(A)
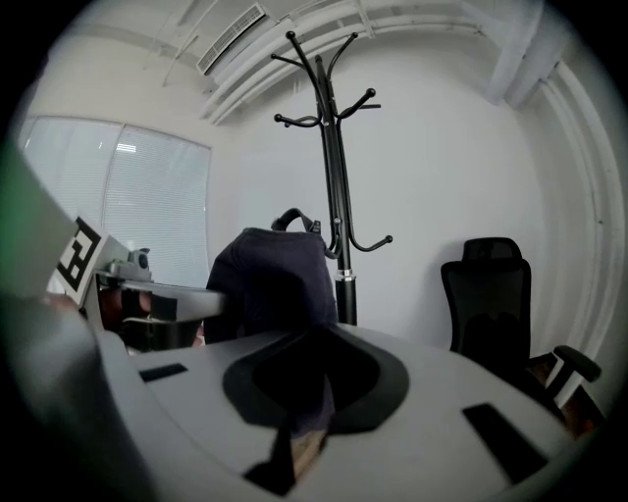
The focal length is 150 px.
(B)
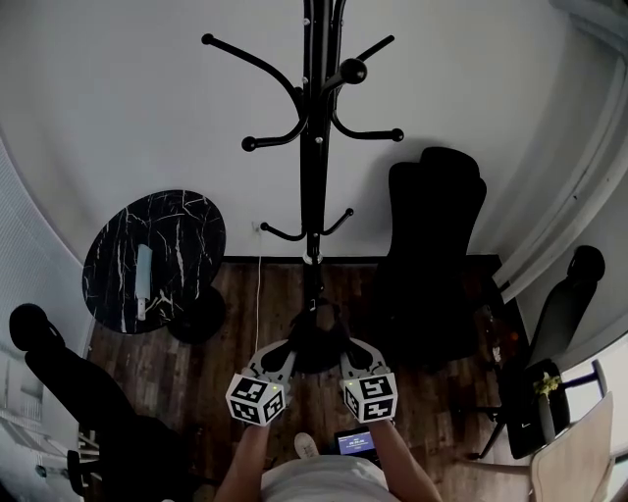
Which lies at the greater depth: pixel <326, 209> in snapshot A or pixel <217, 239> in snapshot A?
Pixel <217, 239> in snapshot A is deeper.
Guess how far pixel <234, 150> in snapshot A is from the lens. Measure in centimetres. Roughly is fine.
Maybe 159 cm.
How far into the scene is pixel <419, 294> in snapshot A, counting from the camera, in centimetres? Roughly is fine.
Approximately 75 cm.
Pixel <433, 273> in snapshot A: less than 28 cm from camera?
no
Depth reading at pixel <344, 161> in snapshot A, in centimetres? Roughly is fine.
Somewhere near 32 cm.
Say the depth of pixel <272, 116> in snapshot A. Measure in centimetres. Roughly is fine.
About 127 cm.
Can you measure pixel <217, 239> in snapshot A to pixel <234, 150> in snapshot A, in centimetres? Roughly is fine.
That's roughly 118 cm.
